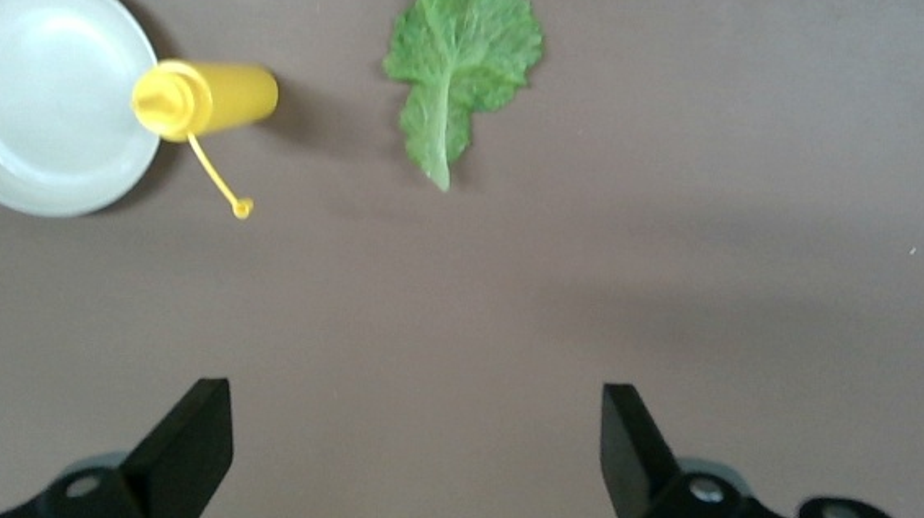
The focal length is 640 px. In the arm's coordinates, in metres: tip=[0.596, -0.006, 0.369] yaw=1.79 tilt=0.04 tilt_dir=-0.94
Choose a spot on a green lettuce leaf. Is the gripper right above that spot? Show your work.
Green lettuce leaf: pixel (468, 41)
Where the gripper would land: (462, 180)
Error right in the picture ≈ 0.007 m
Error up in the picture ≈ 0.113 m
Picture right, in the arm's axes = (cos(yaw), sin(yaw)) = (cos(1.79), sin(1.79)) = (-0.217, 0.976)
Picture up, in the arm's axes = (-sin(yaw), cos(yaw)) = (-0.976, -0.217)
Move = error right · picture right + error up · picture up = 0.007 · (-0.217, 0.976) + 0.113 · (-0.976, -0.217) = (-0.112, -0.018) m
Target = tip + move = (0.596, -0.006) + (-0.112, -0.018) = (0.484, -0.024) m
Length of the move = √((-0.112)² + (-0.018)²) = 0.113 m
Lined up (within 0.02 m)? 0.113 ≥ 0.02, so no
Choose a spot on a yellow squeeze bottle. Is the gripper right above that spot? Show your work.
Yellow squeeze bottle: pixel (185, 100)
Where the gripper would land: (462, 180)
Error right in the picture ≈ -0.161 m
Error up in the picture ≈ 0.074 m
Picture right, in the arm's axes = (cos(yaw), sin(yaw)) = (cos(1.79), sin(1.79)) = (-0.217, 0.976)
Picture up, in the arm's axes = (-sin(yaw), cos(yaw)) = (-0.976, -0.217)
Move = error right · picture right + error up · picture up = -0.161 · (-0.217, 0.976) + 0.074 · (-0.976, -0.217) = (-0.037, -0.173) m
Target = tip + move = (0.596, -0.006) + (-0.037, -0.173) = (0.559, -0.179) m
Length of the move = √((-0.037)² + (-0.173)²) = 0.177 m
Lined up (within 0.02 m)? 0.177 ≥ 0.02, so no
